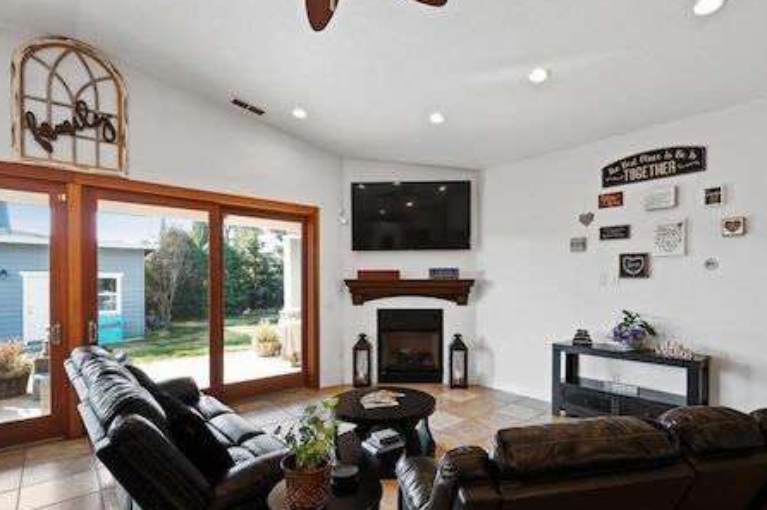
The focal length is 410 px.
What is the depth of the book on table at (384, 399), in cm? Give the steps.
Edge pixels: (359, 400), (403, 395)
Real size ≈ 34.2 cm
Apparent size = sqrt((403 - 359)^2 + (400 - 395)^2) = 44 px
Distance = focal length * real size / apparent size = 410 * 34.2 / 44 = 318.7 cm
